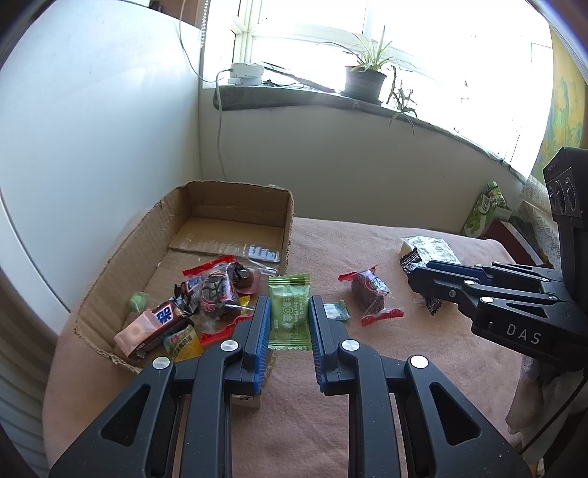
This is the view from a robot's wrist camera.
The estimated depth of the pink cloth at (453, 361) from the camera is 18.3 centimeters.
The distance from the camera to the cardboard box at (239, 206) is 31.6 centimeters.
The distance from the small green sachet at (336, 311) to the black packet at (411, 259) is 10.2 centimeters.
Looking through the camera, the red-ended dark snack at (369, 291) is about 22.1 centimeters away.
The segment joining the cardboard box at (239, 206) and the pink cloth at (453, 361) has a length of 34.8 centimeters.
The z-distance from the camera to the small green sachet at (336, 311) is 22.7 centimeters.
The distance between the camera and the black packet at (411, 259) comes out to 15.5 centimeters.
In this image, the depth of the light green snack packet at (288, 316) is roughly 11.3 centimeters.
